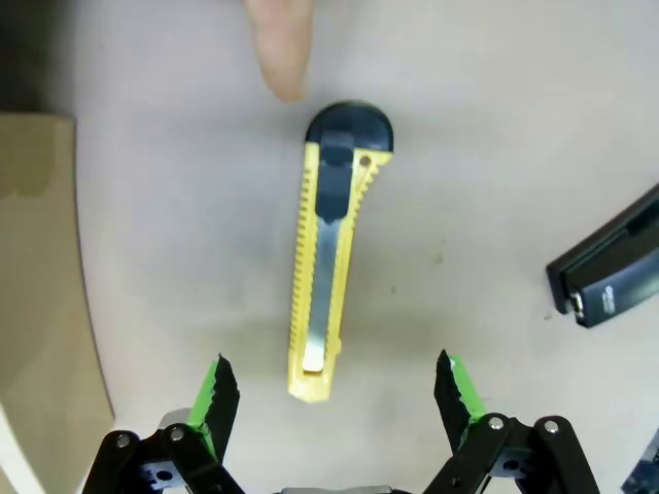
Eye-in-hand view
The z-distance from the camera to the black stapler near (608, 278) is 147 millimeters.
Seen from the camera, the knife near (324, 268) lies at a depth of 165 millimeters.
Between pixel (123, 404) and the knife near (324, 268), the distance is 153 millimeters.
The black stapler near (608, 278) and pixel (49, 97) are 294 millimeters apart.
